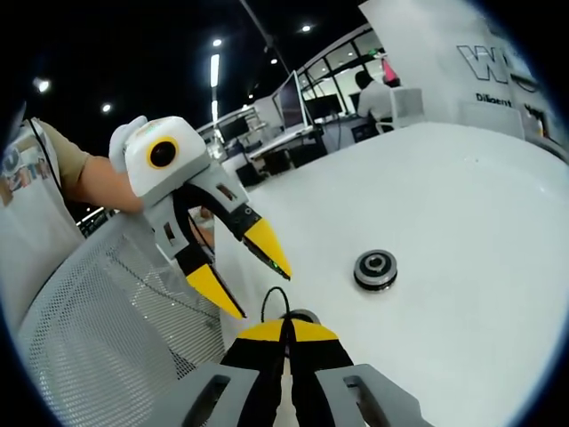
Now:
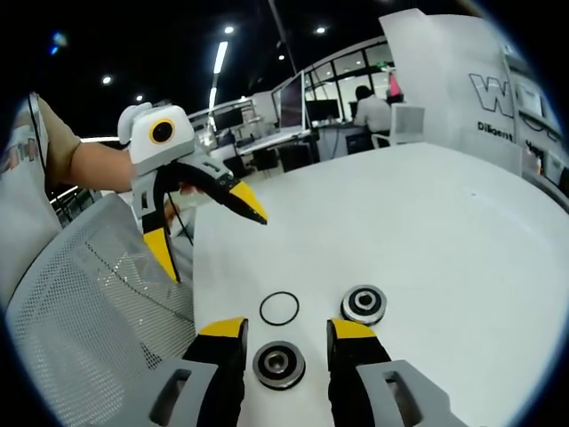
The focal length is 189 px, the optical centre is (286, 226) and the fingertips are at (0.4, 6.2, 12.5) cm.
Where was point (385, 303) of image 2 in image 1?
[395, 264]
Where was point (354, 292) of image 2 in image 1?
[364, 257]
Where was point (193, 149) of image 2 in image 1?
[206, 164]
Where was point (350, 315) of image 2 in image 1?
[362, 278]
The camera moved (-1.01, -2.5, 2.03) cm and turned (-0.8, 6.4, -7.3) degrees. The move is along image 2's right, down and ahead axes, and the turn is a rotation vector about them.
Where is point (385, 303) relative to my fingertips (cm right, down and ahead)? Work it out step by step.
In image 1: (395, 264)
Lens distortion: too large to triangulate
Estimated depth ≈ 14.3 cm
Right of the camera ≈ 8.9 cm
Down from the camera ≈ 6.9 cm
From the fingertips = (right, down, depth) − fingertips = (8.9, 6.9, 14.3) − (0.4, 6.2, 12.5) = (8.5, 0.7, 1.8) cm
Would closing now pinch that exact spot? no
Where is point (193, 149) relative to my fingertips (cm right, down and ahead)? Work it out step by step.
In image 1: (206, 164)
Lens distortion: too large to triangulate
Estimated depth ≈ 18.8 cm
Right of the camera ≈ -10.9 cm
Down from the camera ≈ -9.0 cm
From the fingertips = (right, down, depth) − fingertips = (-10.9, -9.0, 18.8) − (0.4, 6.2, 12.5) = (-11.3, -15.2, 6.3) cm
Would closing now pinch that exact spot? no
